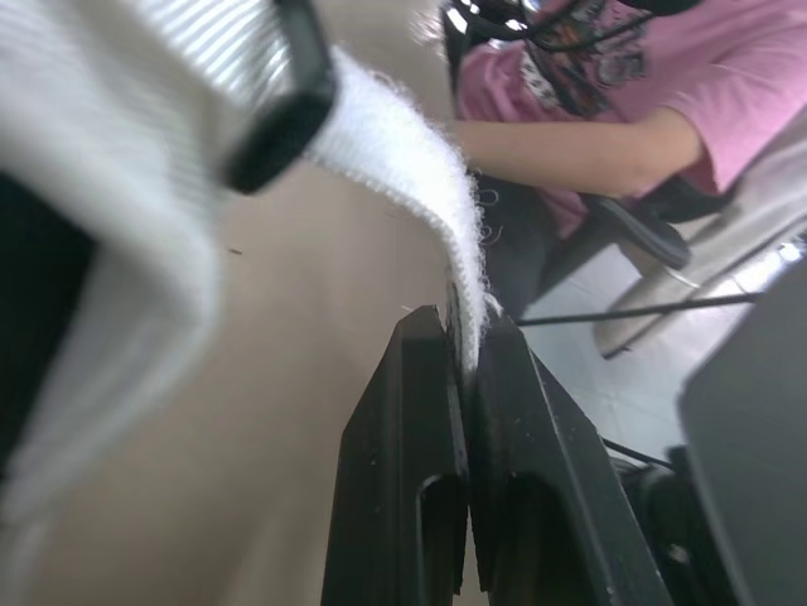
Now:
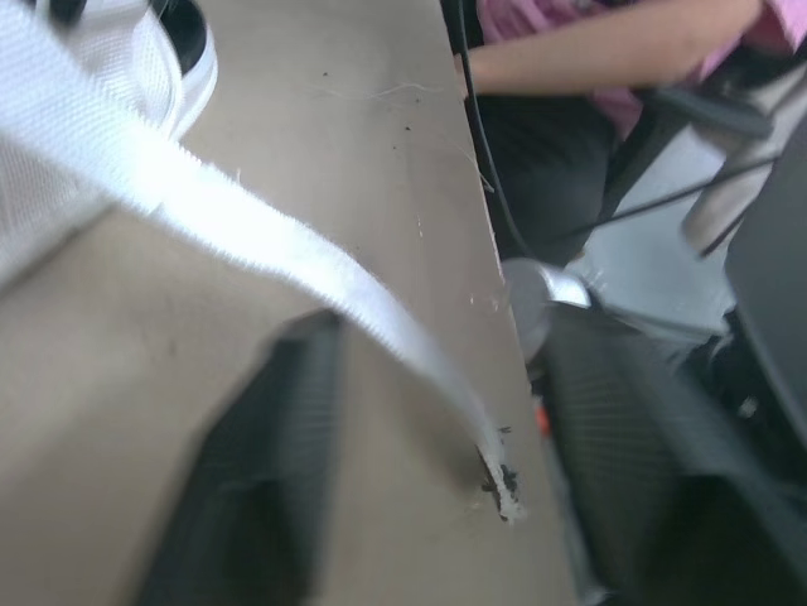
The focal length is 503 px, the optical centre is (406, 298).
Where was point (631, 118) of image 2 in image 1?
[572, 220]
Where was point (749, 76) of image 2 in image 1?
[672, 212]
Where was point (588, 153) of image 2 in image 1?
[530, 243]
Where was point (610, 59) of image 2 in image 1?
[569, 163]
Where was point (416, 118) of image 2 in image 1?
hidden
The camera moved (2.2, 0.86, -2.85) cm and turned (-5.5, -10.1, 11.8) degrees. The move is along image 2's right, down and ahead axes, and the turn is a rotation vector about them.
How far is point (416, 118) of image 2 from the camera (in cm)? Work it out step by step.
In image 1: hidden, so can't triangulate
Depth: about 22.5 cm
